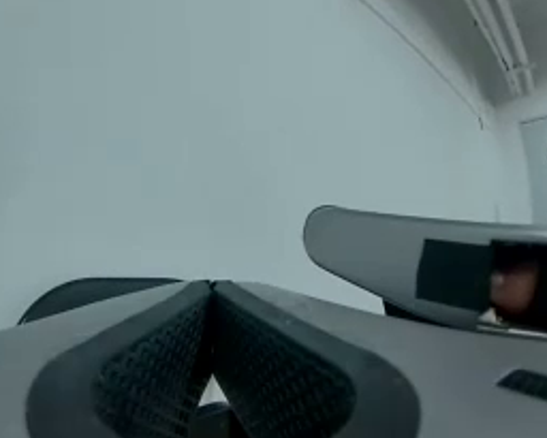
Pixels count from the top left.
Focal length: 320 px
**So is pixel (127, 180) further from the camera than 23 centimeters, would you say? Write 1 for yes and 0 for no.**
1

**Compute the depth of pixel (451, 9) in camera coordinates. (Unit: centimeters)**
260.2 centimeters

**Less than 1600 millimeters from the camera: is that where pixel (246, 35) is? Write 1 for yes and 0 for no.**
1

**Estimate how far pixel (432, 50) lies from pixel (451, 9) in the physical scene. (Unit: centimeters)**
135.8 centimeters

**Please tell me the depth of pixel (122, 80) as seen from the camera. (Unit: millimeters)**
511 millimeters

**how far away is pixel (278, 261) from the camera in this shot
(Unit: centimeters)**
82.1 centimeters

